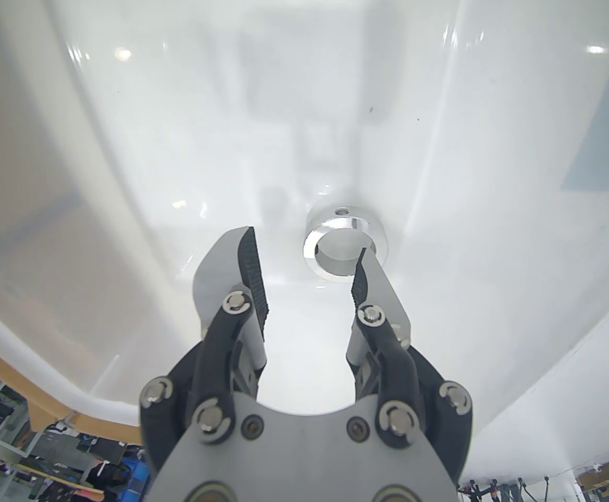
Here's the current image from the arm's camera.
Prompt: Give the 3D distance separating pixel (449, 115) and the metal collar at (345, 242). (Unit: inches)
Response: 3.2 inches.

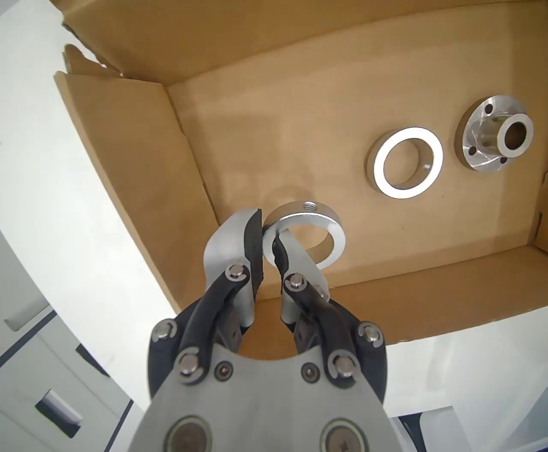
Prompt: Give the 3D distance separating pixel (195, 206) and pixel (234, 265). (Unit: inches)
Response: 3.2 inches.

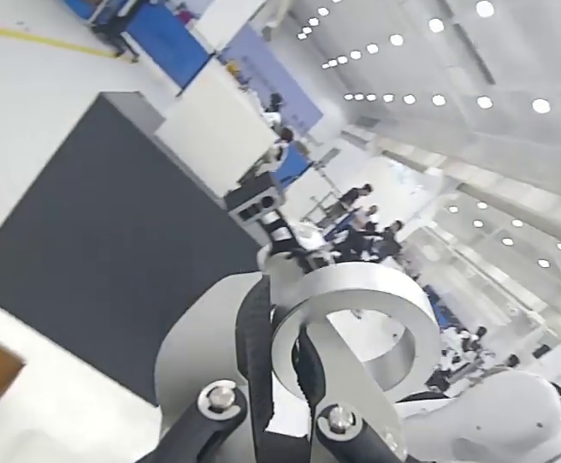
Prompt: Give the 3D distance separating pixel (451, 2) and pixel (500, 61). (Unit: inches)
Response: 40.3 inches.

